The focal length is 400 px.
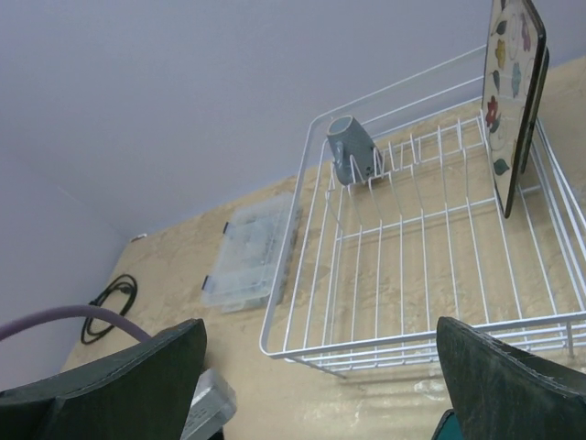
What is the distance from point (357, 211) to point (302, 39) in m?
0.282

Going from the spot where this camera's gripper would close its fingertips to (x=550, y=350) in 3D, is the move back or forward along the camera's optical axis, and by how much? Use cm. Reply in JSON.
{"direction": "forward", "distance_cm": 18.7}

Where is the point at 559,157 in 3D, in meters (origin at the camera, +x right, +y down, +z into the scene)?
(0.337, -0.079, 0.473)

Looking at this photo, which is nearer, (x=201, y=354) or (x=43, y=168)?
(x=201, y=354)

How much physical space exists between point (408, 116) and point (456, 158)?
15.3cm

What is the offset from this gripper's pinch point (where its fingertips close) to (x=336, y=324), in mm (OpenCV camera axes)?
(48, 98, 366)

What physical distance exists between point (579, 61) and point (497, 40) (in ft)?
0.675

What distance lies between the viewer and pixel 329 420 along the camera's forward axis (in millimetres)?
434

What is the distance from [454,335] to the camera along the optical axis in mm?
120

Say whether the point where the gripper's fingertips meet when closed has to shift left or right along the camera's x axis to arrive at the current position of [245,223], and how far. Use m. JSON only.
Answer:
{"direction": "left", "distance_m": 0.092}

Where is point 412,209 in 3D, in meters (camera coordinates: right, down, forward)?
(0.172, -0.015, 0.558)

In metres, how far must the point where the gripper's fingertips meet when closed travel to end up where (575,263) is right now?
0.311

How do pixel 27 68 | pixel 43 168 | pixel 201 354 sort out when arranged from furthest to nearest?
pixel 43 168, pixel 27 68, pixel 201 354

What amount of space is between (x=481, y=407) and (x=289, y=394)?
42.2cm

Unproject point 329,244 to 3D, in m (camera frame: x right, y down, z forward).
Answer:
(0.057, 0.038, 0.615)

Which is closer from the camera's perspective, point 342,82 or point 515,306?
point 515,306

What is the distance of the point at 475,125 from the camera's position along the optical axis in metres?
0.592

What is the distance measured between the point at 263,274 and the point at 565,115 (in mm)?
480

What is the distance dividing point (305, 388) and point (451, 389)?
0.387 metres

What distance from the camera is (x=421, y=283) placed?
474mm

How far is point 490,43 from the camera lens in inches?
19.31

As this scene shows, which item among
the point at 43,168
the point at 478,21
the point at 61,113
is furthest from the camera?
the point at 43,168

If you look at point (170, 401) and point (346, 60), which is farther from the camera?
point (346, 60)

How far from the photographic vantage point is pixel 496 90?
488 mm

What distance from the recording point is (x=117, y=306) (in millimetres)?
866

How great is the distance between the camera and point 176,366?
0.382 ft

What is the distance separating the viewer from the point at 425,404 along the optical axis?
1.261 feet
